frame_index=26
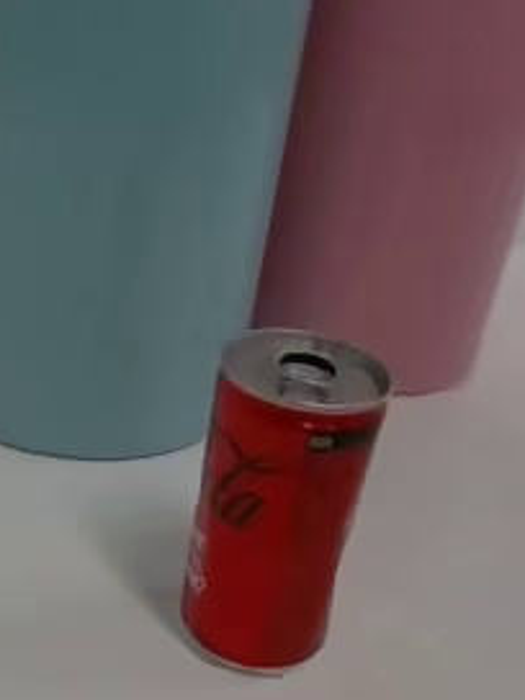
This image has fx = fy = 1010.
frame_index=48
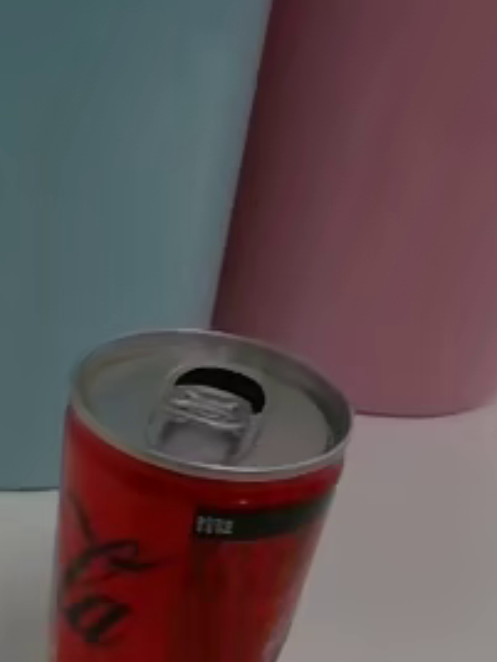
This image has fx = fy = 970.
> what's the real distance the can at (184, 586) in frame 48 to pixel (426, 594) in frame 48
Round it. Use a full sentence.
In the real scene, the can at (184, 586) in frame 48 and pixel (426, 594) in frame 48 are separated by 16 cm, point to point.
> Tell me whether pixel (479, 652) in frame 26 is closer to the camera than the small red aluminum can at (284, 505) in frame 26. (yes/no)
no
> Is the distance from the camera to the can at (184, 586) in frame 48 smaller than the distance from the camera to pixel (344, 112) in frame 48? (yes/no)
yes
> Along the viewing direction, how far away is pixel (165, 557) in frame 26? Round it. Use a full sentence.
Measured from the camera, pixel (165, 557) in frame 26 is 38 cm away.
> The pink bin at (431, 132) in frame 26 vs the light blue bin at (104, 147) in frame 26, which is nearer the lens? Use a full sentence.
The nearer to the camera, of the pink bin at (431, 132) in frame 26 and the light blue bin at (104, 147) in frame 26, is the light blue bin.
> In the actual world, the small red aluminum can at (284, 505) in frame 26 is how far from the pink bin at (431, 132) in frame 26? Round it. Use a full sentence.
The vector from the small red aluminum can at (284, 505) in frame 26 to the pink bin at (431, 132) in frame 26 has a length of 24 cm.
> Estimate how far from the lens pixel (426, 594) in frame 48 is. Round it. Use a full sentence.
From where the picture was taken, pixel (426, 594) in frame 48 is about 30 cm away.
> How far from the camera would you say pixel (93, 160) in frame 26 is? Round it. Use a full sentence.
The range from the camera to pixel (93, 160) in frame 26 is 38 cm.
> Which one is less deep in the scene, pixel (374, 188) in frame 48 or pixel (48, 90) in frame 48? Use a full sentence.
Between pixel (374, 188) in frame 48 and pixel (48, 90) in frame 48, the one closer to the camera is pixel (48, 90) in frame 48.
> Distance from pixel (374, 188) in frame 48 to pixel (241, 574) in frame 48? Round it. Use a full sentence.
Pixel (241, 574) in frame 48 and pixel (374, 188) in frame 48 sit about 23 cm from each other.
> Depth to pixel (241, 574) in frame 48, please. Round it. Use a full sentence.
By my estimate, pixel (241, 574) in frame 48 is 16 cm from the camera.
